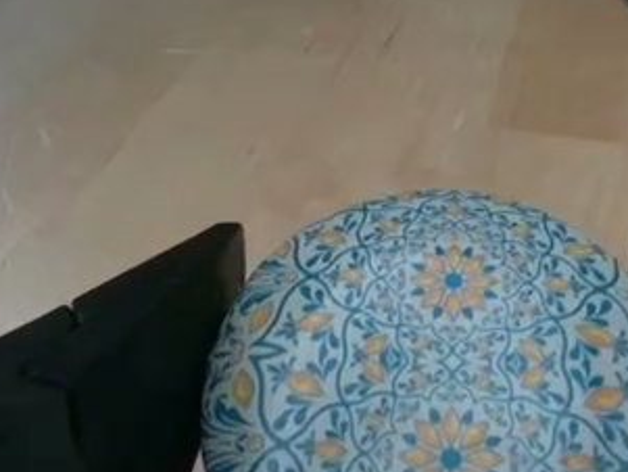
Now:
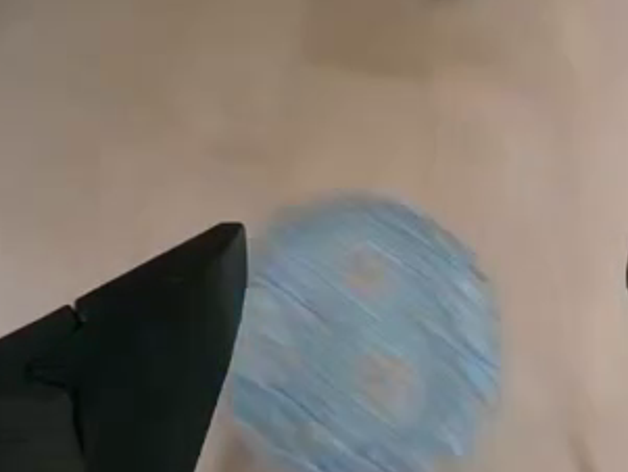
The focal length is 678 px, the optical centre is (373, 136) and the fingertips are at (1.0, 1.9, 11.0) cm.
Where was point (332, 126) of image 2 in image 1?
[534, 192]
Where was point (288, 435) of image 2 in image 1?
out of view
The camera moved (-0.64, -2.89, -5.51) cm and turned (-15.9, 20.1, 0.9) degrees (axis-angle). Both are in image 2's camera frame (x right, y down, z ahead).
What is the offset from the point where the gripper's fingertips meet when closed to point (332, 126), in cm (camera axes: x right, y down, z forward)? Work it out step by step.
In image 1: (534, 192)
Lens distortion: small
Without the rotation = (534, 192) rotated by (15.9, -20.1, -0.9) degrees = (291, 0)
Disparity in y = 0 - 126 = -126 px
Pixels from centre = 0 - 136 = -136 px
Depth = (focal length * move down - pixels from centre * move ahead) / disparity = (678 * (-2.89) - (-136) * (-5.51)) / (-126) = (-1959.42 - 749.36) / (-126) = -2708.78 / (-126) = 21.5 cm
Right of the camera = (x - centre x) * depth / focal length = (332 - 373) * 21.5 / 678 = -1.3 cm
Down from the camera = (y - centre y) * depth / focal length = (126 - 136) * 21.5 / 678 = -0.3 cm
From the fingertips = (right, down, depth) - fingertips = (-1.3, -0.3, 21.5) - (1.0, 1.9, 11.0) = (-2.3, -2.2, 10.5) cm
Between the fingers? no
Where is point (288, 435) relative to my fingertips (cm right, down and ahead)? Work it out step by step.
In image 1: out of view, so can't triangulate
Depth by eye: about 16.3 cm
Right of the camera = (x - centre x) * depth / focal length = (288 - 373) * 16.3 / 678 = -2.0 cm
Down from the camera = (y - centre y) * depth / focal length = (435 - 136) * 16.3 / 678 = 7.2 cm
From the fingertips = (right, down, depth) - fingertips = (-2.0, 7.2, 16.3) - (1.0, 1.9, 11.0) = (-3.0, 5.3, 5.3) cm
Between the fingers? no
